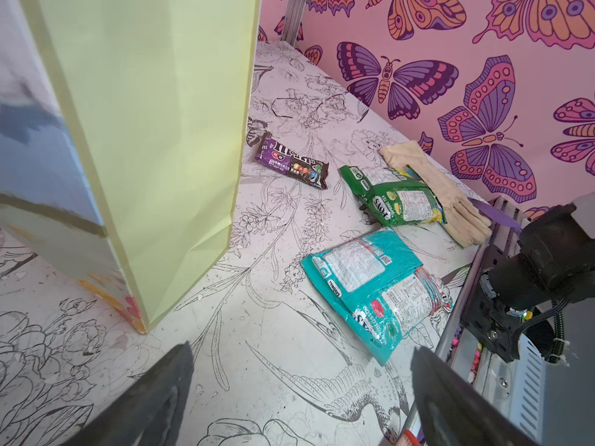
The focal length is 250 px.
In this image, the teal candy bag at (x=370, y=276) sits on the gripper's right.
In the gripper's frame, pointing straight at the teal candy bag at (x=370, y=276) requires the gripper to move down.
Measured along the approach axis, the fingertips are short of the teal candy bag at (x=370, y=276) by 17 centimeters.
